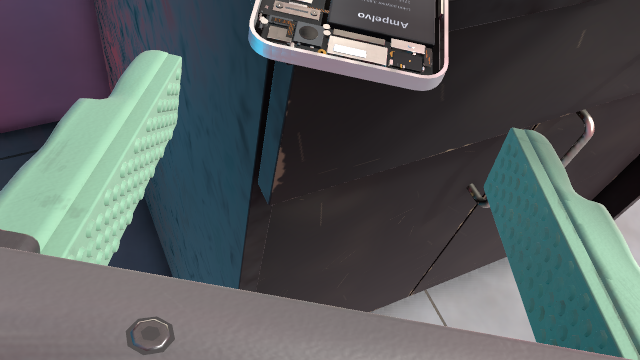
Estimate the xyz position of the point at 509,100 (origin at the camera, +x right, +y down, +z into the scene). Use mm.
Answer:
(107, -45, 329)

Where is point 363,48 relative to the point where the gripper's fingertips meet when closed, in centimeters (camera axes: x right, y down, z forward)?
(0.9, -2.9, 4.1)

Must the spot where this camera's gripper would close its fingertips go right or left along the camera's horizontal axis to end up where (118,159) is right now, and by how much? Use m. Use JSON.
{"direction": "left", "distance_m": 0.042}

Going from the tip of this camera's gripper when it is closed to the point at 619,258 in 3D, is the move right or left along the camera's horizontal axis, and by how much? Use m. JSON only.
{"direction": "right", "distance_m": 0.051}

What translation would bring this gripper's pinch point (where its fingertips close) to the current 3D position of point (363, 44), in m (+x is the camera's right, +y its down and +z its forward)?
(0.009, -0.031, 0.042)

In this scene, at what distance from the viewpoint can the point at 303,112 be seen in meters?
0.251

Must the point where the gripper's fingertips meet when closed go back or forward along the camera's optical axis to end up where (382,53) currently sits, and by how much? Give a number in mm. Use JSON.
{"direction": "forward", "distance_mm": 41}

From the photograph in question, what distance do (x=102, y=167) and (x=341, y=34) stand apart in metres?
0.115

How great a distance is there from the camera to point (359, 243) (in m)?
0.582

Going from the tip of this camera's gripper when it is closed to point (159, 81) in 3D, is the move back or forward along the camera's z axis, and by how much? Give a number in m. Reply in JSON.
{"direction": "back", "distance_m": 0.023}

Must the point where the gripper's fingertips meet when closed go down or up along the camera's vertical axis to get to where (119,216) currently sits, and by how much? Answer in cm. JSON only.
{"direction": "down", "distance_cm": 2.1}

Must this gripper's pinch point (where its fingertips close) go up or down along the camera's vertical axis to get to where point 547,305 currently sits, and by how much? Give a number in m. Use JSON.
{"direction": "down", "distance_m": 0.039}

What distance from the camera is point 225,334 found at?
6.1 cm

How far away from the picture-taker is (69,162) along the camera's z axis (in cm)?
9.8

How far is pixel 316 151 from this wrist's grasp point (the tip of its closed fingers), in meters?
0.131

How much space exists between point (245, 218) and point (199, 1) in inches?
5.03

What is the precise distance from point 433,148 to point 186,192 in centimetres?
27.5

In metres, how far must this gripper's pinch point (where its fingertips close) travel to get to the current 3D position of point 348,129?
0.127

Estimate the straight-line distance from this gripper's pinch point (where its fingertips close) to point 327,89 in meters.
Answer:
0.096

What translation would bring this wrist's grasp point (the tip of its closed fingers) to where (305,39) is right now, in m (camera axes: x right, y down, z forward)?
(-0.011, -0.032, 0.038)
